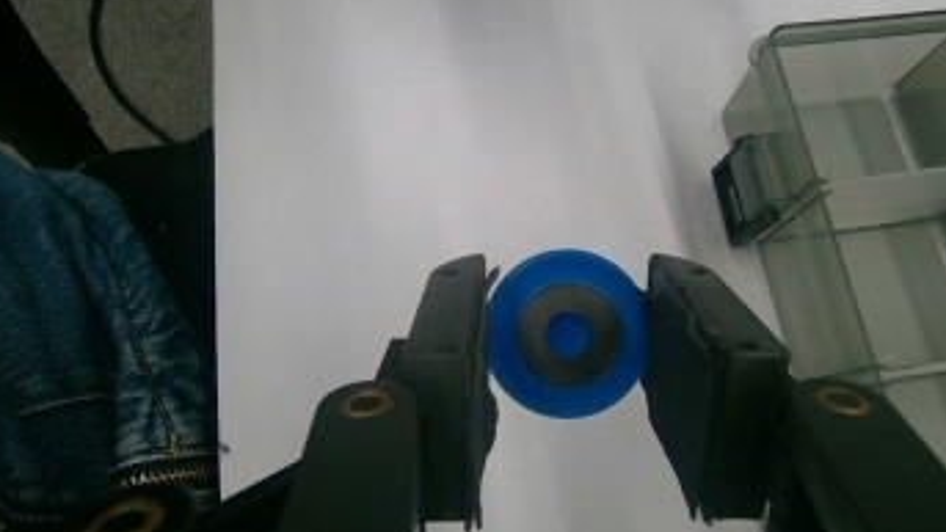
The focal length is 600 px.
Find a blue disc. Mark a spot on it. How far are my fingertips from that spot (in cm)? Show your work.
Where the fingertips would meet: at (562, 299), depth ≈ 11.2 cm
Blue disc: at (566, 315), depth ≈ 8.8 cm
Forward = object depth - fingertip depth = 8.8 - 11.2 = -2.4 cm
Right of the fingertips ≈ -0.1 cm
Down from the fingertips ≈ 0.1 cm
Distance = sqrt(forward^2 + right^2 + down^2) = sqrt((-2.4)^2 + (-0.1)^2 + 0.1^2) = 2.4 cm
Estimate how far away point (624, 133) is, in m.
0.201
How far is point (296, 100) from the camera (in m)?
0.198
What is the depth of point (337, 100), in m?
0.199
